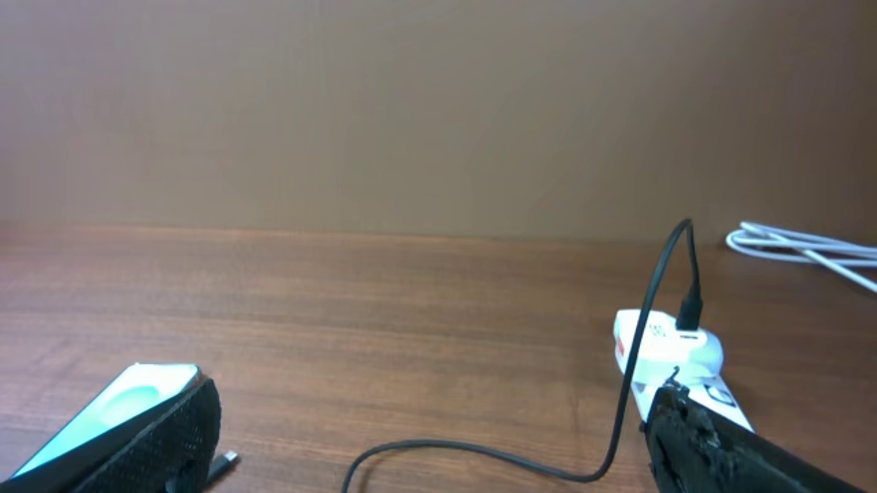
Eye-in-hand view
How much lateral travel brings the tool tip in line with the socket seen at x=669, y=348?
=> right 171 millimeters
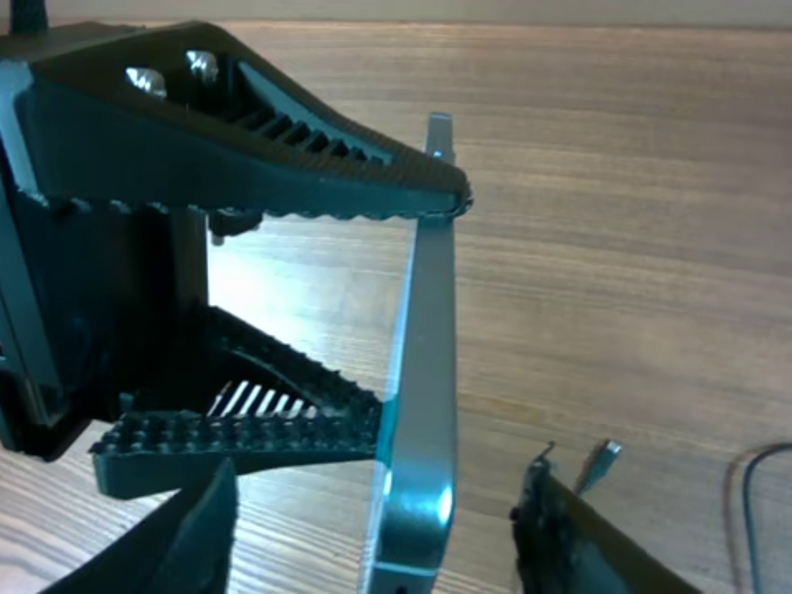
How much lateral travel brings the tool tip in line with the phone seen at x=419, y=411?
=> right 6 millimeters
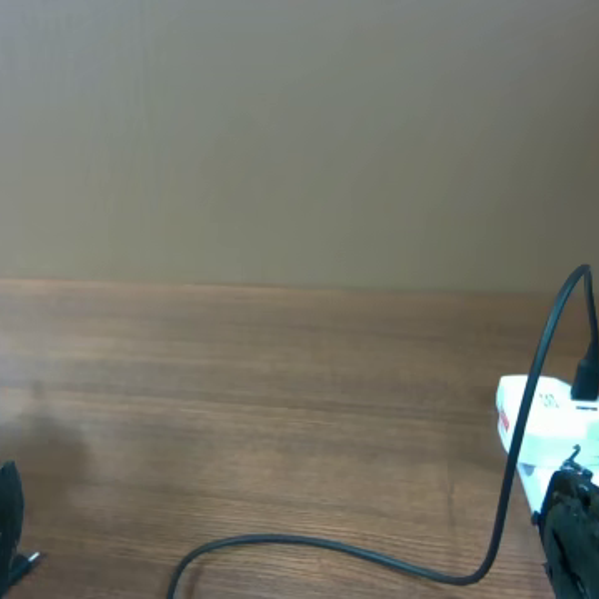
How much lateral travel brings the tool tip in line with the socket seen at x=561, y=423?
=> right 167 millimeters
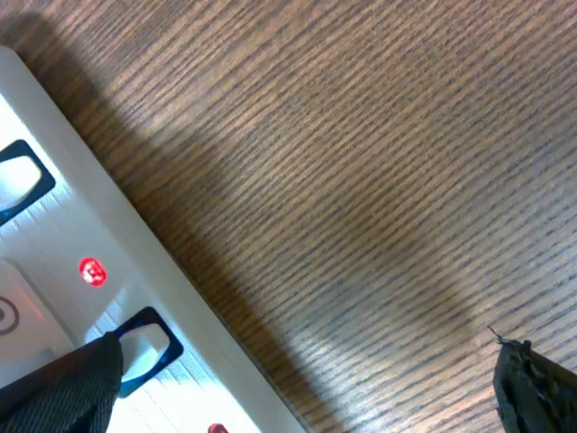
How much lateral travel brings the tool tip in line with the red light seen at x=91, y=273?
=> left 56 millimeters
